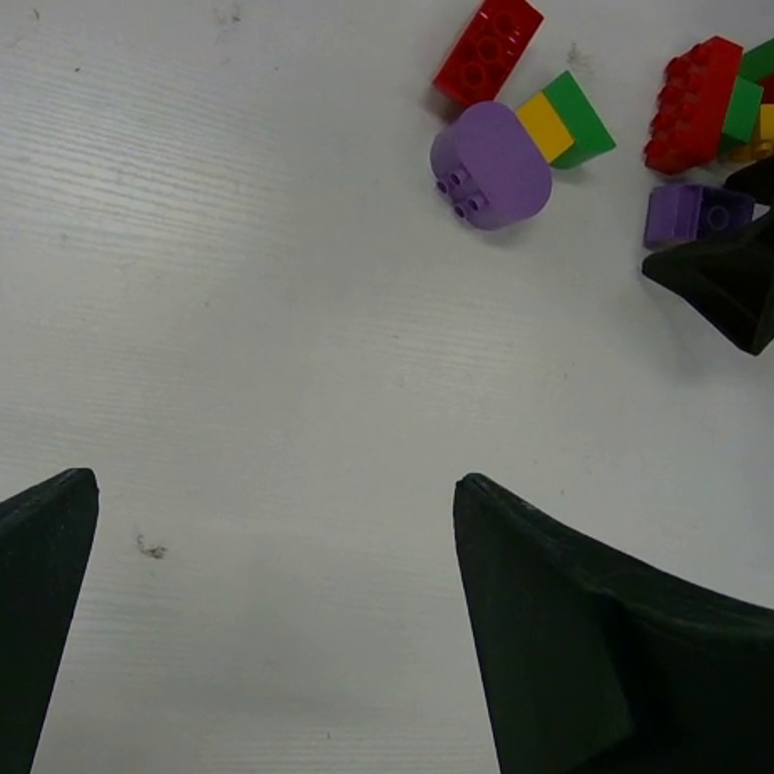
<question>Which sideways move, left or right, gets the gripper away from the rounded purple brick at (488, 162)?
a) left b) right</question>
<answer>a) left</answer>
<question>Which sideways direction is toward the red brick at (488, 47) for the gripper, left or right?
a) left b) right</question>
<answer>b) right</answer>
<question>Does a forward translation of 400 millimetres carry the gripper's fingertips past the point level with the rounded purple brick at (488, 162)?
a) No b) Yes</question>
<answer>b) Yes</answer>
